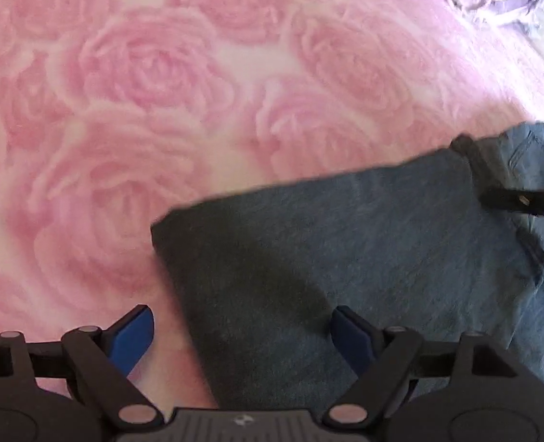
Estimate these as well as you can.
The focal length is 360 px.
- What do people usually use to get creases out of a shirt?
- A clothes iron
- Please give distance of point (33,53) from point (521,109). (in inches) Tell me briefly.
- Somewhere around 25 inches.
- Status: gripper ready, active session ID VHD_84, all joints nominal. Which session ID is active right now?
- VHD_84
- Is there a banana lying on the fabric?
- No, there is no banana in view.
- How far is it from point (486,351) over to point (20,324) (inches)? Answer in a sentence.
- My estimate is 7 inches.
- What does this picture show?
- It shows a black gripper with blue pads over dark grey fabric lying on a pink, rose-patterned cloth.
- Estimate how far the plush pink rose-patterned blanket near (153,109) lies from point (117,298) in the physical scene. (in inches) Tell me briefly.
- Approximately 5 inches.
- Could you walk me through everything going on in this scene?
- A dark grey piece of clothing or fabric lies on a pink surface with a rose pattern. Black gripper fingers with blue pads reach in from the bottom of the view, and another dark piece shows at the right edge.
